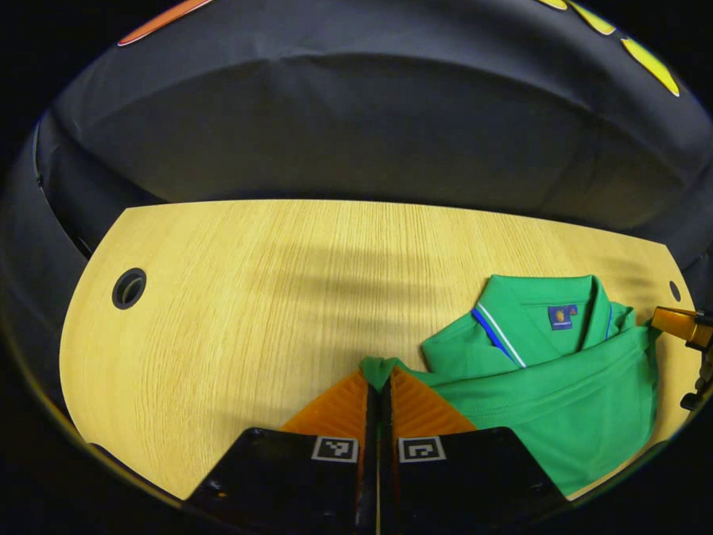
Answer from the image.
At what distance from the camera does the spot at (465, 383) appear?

Close to 13.9 cm.

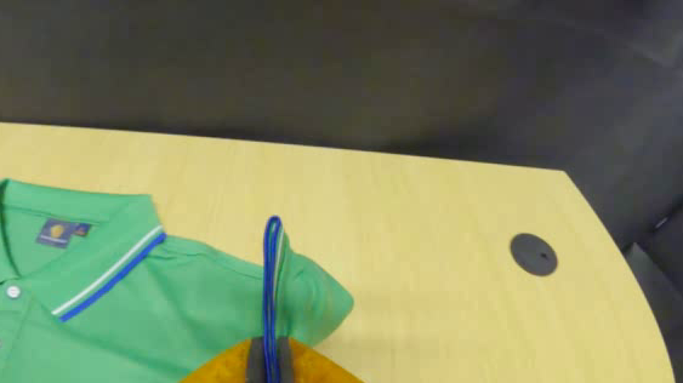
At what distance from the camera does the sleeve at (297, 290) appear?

Close to 16.7 cm.

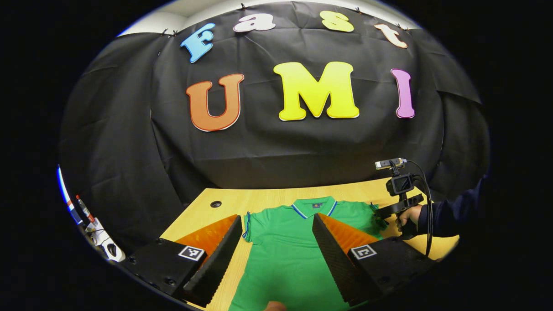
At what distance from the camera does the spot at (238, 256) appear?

Close to 30.8 cm.

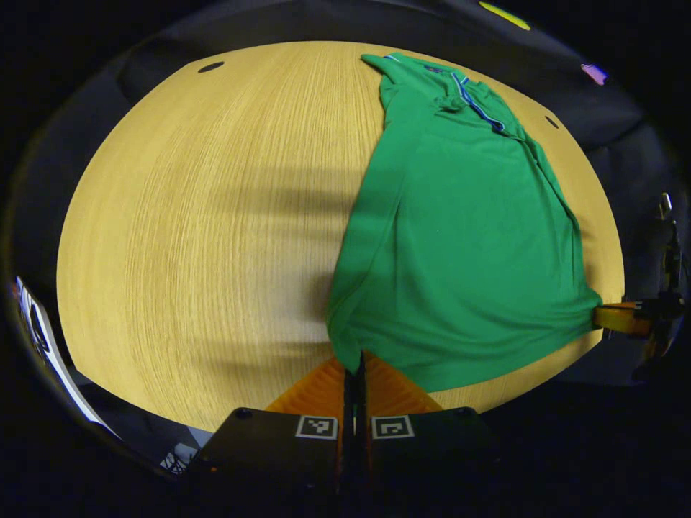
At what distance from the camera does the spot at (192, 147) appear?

Close to 20.3 cm.

